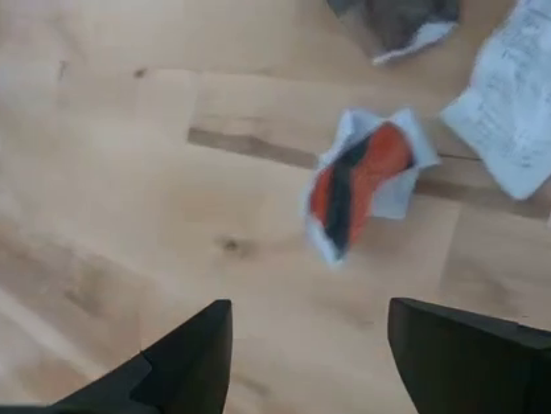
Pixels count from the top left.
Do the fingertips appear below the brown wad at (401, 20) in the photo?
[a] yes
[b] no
a

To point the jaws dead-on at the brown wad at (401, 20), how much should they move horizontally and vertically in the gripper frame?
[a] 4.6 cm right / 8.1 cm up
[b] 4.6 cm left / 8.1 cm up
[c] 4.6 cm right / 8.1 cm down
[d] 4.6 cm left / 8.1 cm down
a

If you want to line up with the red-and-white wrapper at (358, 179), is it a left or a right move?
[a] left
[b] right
b

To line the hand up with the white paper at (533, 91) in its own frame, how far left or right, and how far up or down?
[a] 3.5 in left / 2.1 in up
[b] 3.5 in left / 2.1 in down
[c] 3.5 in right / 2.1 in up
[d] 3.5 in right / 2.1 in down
c

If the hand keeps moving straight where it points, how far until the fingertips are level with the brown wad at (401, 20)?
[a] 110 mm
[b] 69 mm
a

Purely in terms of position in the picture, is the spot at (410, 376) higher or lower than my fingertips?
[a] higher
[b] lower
b

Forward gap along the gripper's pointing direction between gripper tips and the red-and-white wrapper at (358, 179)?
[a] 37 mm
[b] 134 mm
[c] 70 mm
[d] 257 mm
c

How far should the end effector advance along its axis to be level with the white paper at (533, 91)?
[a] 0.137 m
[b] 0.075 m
b

